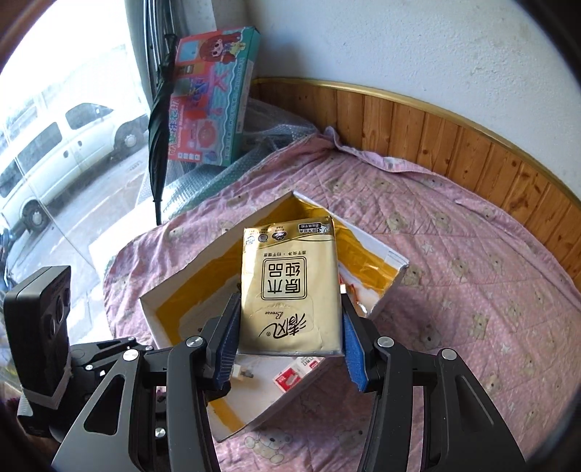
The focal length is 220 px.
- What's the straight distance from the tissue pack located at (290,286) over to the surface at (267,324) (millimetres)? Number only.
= 21
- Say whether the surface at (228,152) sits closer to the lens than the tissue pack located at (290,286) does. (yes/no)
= no
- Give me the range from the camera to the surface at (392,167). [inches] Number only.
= 21.5
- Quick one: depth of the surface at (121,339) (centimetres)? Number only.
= 15.4
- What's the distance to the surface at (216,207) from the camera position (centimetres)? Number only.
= 55.1
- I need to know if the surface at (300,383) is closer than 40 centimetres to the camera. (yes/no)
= yes
